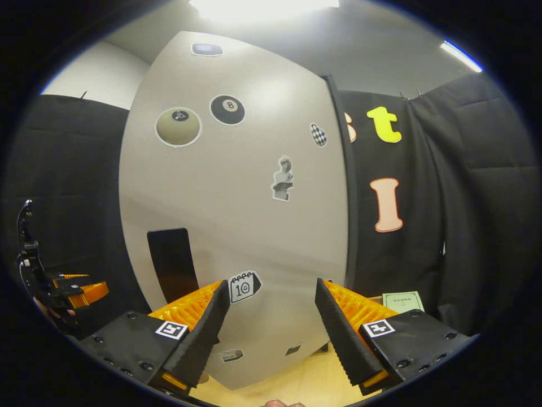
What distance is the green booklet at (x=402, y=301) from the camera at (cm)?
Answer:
48.0 cm
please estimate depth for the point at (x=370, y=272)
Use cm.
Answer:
78.9 cm
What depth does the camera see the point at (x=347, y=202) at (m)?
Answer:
0.337 m
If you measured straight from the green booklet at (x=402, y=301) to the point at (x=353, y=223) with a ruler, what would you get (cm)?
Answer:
55.8 cm
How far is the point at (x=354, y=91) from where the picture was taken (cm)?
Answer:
87.3 cm
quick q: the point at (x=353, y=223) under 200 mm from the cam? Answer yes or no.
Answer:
no
